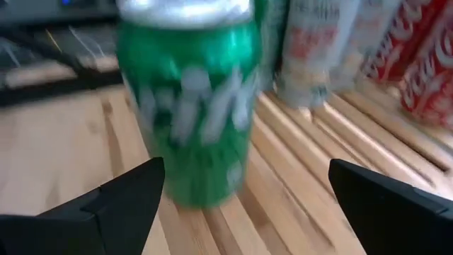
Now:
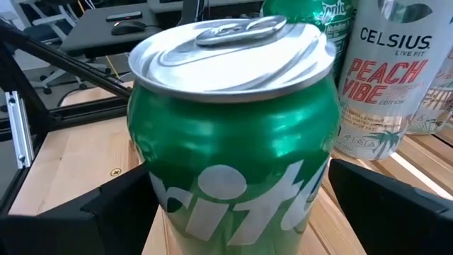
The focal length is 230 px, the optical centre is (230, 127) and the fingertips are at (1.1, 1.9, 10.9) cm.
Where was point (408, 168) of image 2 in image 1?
[335, 115]
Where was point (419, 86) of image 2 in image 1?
[335, 47]
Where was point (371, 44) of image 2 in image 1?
[302, 14]
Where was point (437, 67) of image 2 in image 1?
[346, 33]
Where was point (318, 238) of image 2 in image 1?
[263, 158]
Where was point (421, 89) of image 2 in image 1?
[336, 50]
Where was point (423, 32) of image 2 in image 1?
[335, 6]
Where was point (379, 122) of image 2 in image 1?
[311, 76]
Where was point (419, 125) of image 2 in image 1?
[342, 82]
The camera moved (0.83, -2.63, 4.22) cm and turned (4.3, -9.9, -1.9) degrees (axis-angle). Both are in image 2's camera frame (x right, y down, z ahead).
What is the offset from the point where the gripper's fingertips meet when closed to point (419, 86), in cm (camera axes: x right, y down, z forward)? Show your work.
Same point in image 1: (335, 47)
Lens distortion: small
Corrected for the turn = (335, 47) rotated by (-4.3, 9.9, 1.9) degrees = (387, 63)
Parallax in x = 387 - 419 = -32 px
Pixels from centre = 387 - 230 = 157 px
Depth = (focal length * move right - pixels from centre * move ahead) / parallax = (230 * 0.83 - 157 * 4.22) / (-32) = (190.9 - 662.54) / (-32) = -471.64 / (-32) = 14.7 cm
Right of the camera ≈ 12.2 cm
Down from the camera ≈ -2.7 cm
Offset = (right, down, depth) - fingertips = (12.2, -2.7, 14.7) - (1.1, 1.9, 10.9) = (11.1, -4.6, 3.8) cm
Between the fingers? no
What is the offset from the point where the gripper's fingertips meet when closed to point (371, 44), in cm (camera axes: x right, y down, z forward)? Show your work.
Same point in image 1: (302, 14)
Lens distortion: small
Corrected for the turn = (302, 14) rotated by (-4.3, 9.9, 1.9) degrees = (349, 31)
Parallax in x = 349 - 371 = -22 px
Pixels from centre = 349 - 230 = 119 px
Depth = (focal length * move right - pixels from centre * move ahead) / parallax = (230 * 0.83 - 119 * 4.22) / (-22) = (190.9 - 502.18) / (-22) = -311.28 / (-22) = 14.1 cm
Right of the camera ≈ 8.8 cm
Down from the camera ≈ -5.1 cm
Offset = (right, down, depth) - fingertips = (8.8, -5.1, 14.1) - (1.1, 1.9, 10.9) = (7.7, -7.0, 3.2) cm
Between the fingers? no
